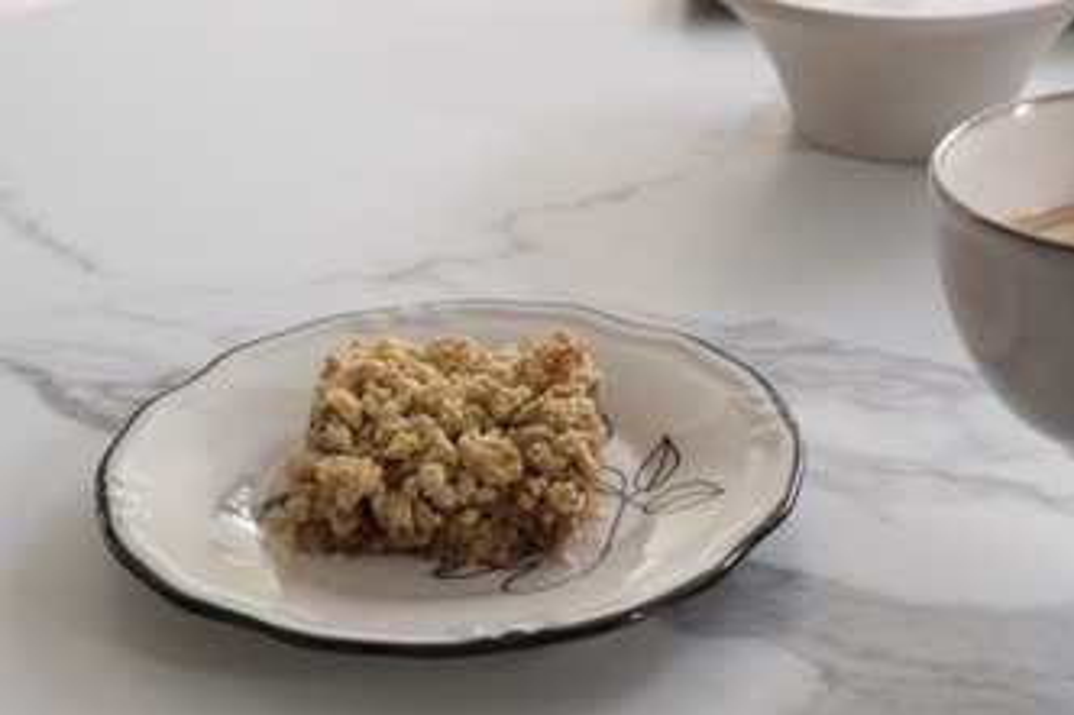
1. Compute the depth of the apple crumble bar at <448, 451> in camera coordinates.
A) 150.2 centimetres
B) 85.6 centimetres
B)
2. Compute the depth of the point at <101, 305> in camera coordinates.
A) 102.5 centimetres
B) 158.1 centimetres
A)
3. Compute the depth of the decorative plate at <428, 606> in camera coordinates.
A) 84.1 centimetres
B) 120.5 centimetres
A)
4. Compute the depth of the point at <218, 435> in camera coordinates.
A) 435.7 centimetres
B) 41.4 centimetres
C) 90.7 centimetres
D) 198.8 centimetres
C)
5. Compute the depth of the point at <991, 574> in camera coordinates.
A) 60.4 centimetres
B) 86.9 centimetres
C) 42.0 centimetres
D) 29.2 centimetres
B)
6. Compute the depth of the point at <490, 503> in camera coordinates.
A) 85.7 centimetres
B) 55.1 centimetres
A)
